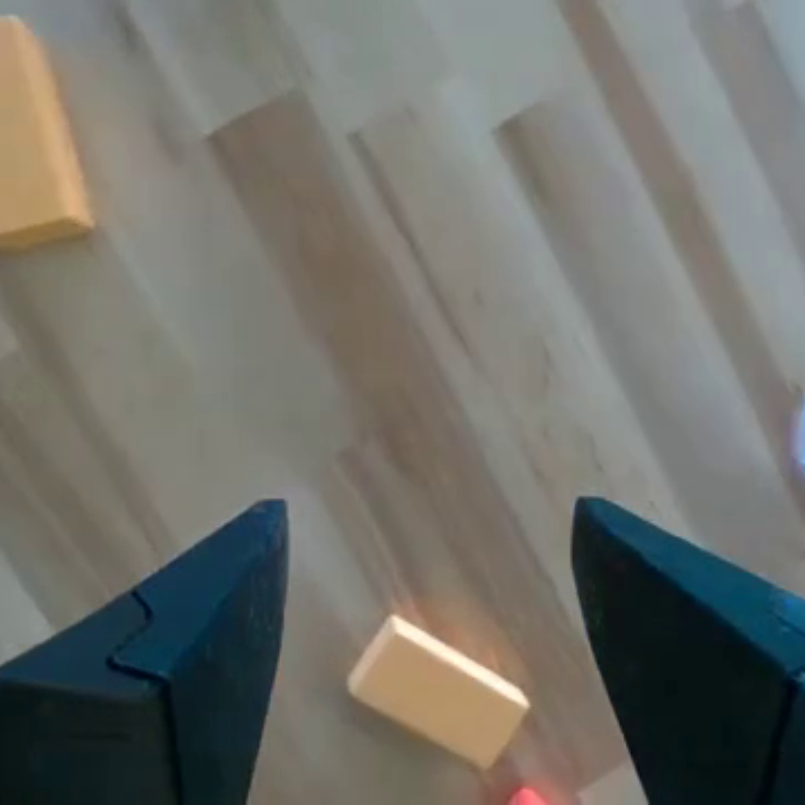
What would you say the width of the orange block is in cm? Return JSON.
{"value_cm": 3.5}

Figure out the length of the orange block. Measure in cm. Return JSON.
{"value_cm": 6.6}

